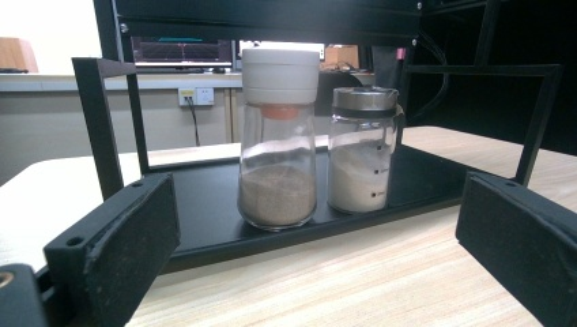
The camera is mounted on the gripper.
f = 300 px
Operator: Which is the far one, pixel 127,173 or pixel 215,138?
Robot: pixel 215,138
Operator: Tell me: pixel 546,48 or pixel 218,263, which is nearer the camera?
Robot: pixel 218,263
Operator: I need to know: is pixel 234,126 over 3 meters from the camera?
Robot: no
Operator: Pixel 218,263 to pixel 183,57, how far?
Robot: 1.82 meters
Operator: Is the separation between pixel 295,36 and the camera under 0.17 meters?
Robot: no
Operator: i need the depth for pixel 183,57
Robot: 1.79 meters
